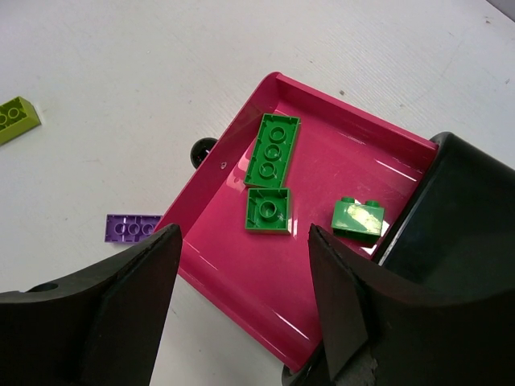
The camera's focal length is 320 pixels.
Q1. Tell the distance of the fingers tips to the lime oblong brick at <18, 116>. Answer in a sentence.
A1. The distance from the fingertips to the lime oblong brick at <18, 116> is 38.5 cm.

